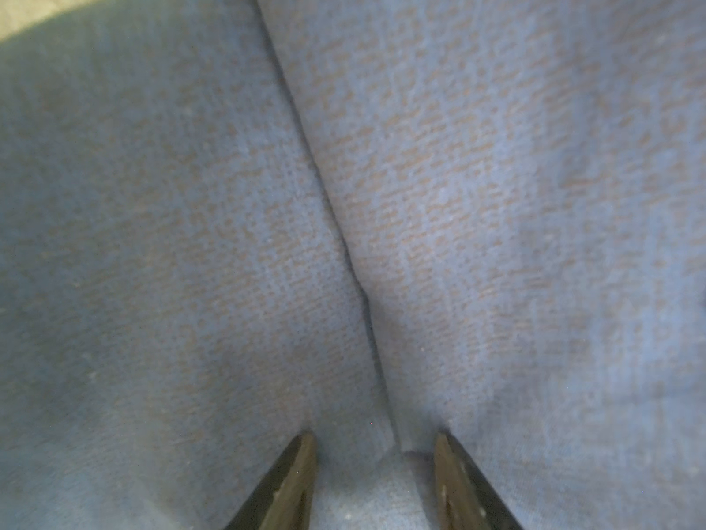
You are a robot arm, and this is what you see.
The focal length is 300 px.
- Can you tell how far the cloth at (551, 151) is from the camera?
- Measured from the camera, the cloth at (551, 151) is 69 millimeters away.
- how much do we translate the arm in the plane normal to the approach direction to target the cloth at (551, 151)
- To point right at the cloth at (551, 151), I need to shift 40 millimeters to the right and 80 millimeters up.
